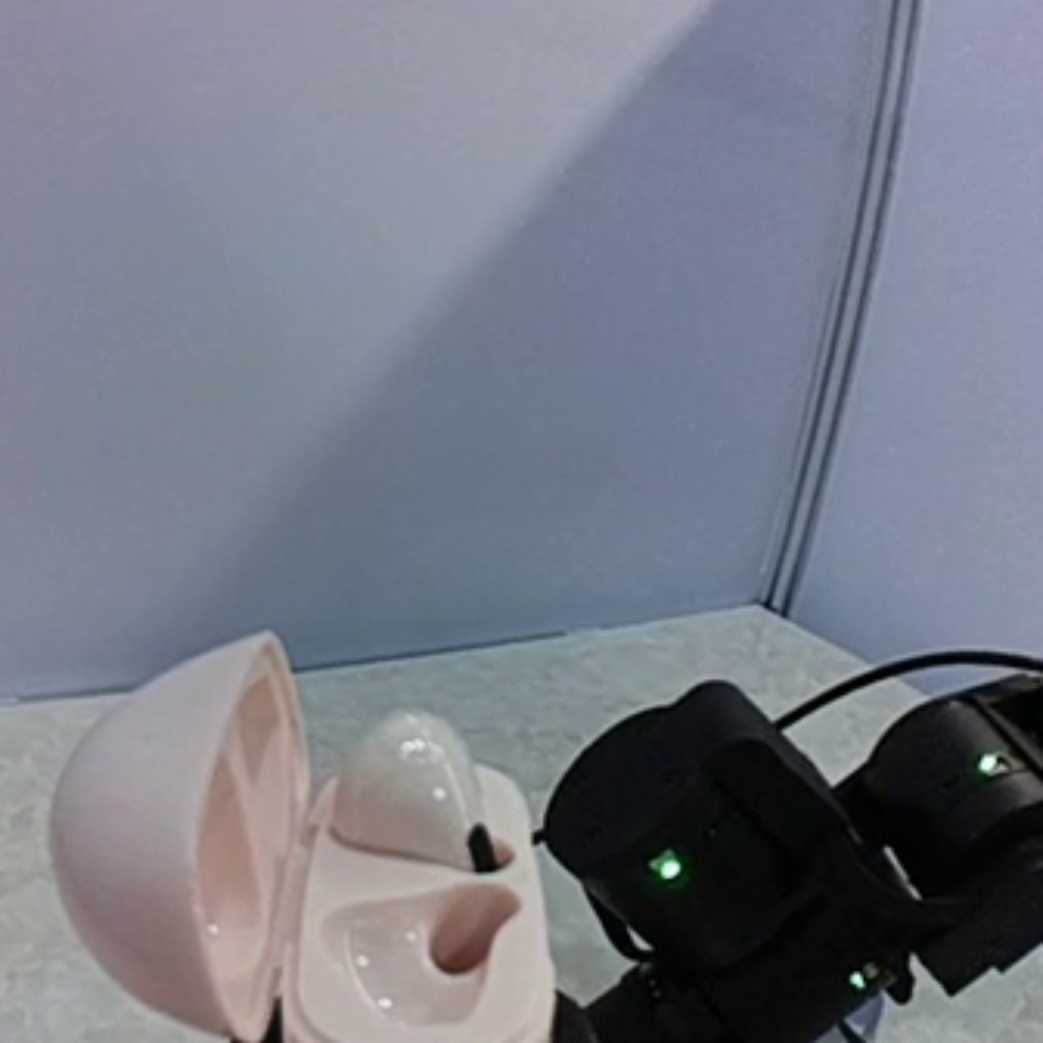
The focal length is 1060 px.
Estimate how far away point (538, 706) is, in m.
0.771
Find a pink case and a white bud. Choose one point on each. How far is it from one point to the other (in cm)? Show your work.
Pink case: pixel (411, 1013), depth ≈ 7.0 cm
White bud: pixel (411, 790), depth ≈ 8.6 cm
Gap in the image plane ≈ 1.3 cm
Depth gap = 8.6 − 7.0 = 1.6 cm
Distance = √(gap in the image plane² + depth gap²) = √(1.3² + 1.6²) = 2.1 cm
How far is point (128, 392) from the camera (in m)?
0.649
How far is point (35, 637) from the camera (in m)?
0.668
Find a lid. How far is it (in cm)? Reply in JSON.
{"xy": [169, 827], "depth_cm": 7.1}
